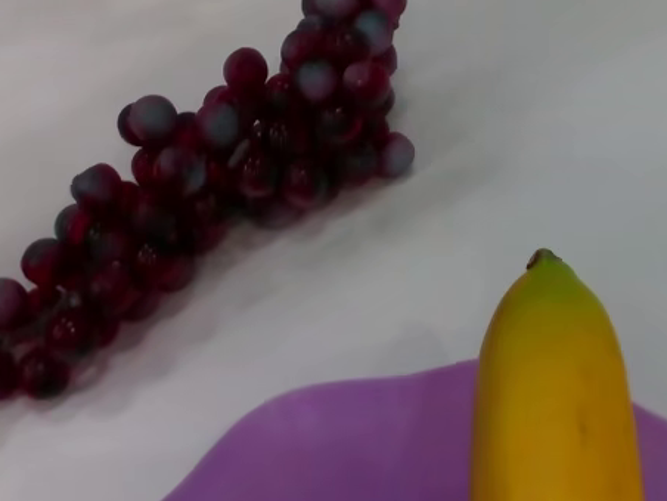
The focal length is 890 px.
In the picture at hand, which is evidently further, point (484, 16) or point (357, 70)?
point (484, 16)

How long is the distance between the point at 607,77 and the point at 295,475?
0.253 metres

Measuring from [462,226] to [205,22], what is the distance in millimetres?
191

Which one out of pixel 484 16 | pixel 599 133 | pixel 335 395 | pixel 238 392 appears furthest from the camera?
pixel 484 16

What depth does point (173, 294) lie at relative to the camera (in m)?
0.349

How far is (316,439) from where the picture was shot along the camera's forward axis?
0.839 ft

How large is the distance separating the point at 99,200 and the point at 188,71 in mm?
135

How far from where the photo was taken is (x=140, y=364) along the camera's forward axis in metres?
0.330

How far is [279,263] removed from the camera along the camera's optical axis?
1.167 feet

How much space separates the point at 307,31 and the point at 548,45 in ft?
0.469

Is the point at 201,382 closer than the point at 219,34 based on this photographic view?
Yes

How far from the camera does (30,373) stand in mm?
311

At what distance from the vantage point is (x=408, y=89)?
16.42 inches

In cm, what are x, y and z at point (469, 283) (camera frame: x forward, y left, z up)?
(34.1, -5.2, -1.2)

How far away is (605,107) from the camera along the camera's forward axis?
1.307ft

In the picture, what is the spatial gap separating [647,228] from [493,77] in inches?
4.33

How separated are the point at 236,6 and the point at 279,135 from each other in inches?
6.11

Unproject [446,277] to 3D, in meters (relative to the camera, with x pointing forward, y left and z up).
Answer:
(0.344, -0.044, -0.010)

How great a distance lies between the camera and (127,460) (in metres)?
0.305

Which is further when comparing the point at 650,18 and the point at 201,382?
the point at 650,18

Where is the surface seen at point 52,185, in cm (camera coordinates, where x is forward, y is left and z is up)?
(39.6, 12.2, 2.8)

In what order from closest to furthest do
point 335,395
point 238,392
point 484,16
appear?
point 335,395 < point 238,392 < point 484,16

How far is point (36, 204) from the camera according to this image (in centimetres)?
38.9
